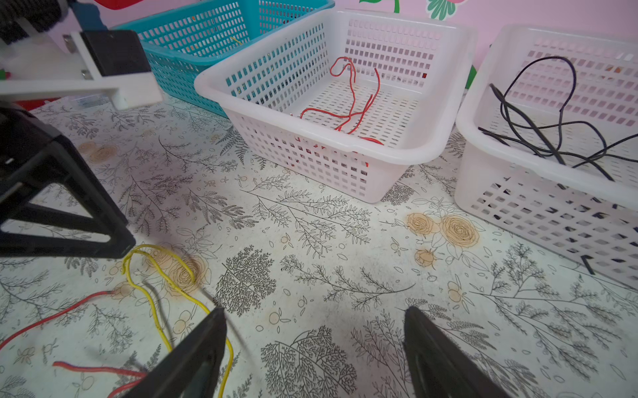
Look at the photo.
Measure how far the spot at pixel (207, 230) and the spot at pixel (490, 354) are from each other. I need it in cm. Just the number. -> 28.2
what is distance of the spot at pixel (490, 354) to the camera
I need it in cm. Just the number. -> 17.7
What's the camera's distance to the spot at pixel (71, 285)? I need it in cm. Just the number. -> 21.5
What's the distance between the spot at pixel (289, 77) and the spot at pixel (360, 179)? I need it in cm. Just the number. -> 23.4
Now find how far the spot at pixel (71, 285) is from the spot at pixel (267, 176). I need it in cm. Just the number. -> 21.9
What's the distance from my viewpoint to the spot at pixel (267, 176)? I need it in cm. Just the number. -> 30.2
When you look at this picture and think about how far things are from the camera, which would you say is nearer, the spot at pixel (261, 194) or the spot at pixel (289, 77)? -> spot at pixel (261, 194)
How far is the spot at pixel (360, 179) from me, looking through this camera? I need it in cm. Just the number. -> 22.8
